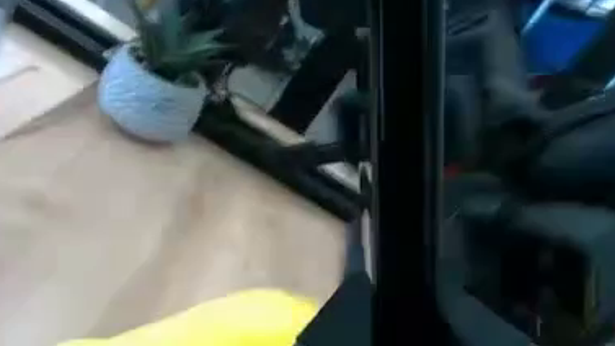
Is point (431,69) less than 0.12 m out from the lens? Yes.
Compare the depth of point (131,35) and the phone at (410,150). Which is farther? point (131,35)
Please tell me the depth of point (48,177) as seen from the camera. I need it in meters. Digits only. 0.417
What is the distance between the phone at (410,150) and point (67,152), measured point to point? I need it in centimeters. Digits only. 43.1
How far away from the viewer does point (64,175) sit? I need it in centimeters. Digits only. 43.0
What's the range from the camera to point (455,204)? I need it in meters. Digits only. 0.247
